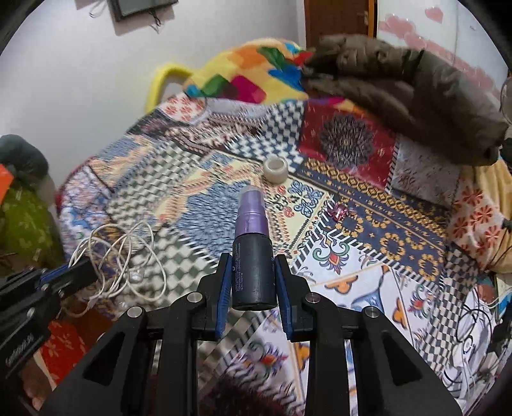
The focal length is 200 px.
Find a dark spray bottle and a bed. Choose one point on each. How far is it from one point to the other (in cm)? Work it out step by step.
Dark spray bottle: pixel (253, 256), depth ≈ 10.9 cm
Bed: pixel (368, 198), depth ≈ 25.8 cm
Offset in the image plane ≈ 18.2 cm
Depth offset = 25.8 - 10.9 = 14.9 cm
Straight-line distance = √(offset in the image plane² + depth offset²) = √(18.2² + 14.9²) = 23.5 cm
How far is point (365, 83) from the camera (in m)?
0.282
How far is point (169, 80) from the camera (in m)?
1.003
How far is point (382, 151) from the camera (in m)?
0.298
